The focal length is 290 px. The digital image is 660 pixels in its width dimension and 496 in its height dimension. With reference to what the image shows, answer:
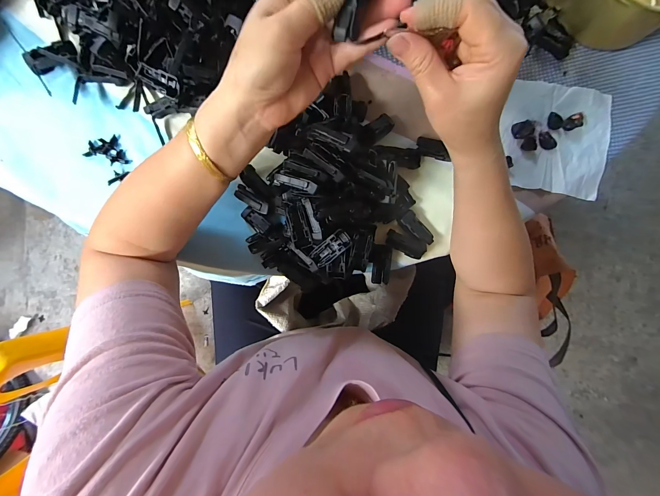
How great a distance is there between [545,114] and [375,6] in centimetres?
28.9

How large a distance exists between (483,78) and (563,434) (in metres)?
0.268

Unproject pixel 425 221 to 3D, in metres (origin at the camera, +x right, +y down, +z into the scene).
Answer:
(0.115, -0.033, 0.353)

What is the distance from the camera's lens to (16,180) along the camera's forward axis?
1.156ft

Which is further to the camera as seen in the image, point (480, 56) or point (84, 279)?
point (84, 279)

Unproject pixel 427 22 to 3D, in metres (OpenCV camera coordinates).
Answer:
(0.060, -0.138, 0.178)

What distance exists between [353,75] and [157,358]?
0.363 m

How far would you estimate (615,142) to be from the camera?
0.376 metres

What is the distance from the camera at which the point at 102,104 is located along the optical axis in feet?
1.133

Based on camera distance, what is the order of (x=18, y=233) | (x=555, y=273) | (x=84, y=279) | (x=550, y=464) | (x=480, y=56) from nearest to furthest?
(x=480, y=56) < (x=550, y=464) < (x=84, y=279) < (x=555, y=273) < (x=18, y=233)

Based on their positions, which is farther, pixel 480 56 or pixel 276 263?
pixel 276 263

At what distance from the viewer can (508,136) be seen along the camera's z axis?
35.9 cm

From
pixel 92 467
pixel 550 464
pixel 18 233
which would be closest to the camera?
pixel 92 467

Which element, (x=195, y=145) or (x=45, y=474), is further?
(x=195, y=145)

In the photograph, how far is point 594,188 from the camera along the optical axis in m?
0.373

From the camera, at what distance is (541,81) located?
1.215ft

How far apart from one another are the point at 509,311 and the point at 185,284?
1.131 meters

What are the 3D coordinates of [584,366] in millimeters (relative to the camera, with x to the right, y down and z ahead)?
(1017, 472, 1165)

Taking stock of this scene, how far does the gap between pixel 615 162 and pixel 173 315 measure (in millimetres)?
1789

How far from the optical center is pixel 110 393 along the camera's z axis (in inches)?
7.33

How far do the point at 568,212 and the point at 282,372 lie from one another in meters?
1.479

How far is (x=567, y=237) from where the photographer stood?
1200mm

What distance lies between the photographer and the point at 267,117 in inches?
8.47
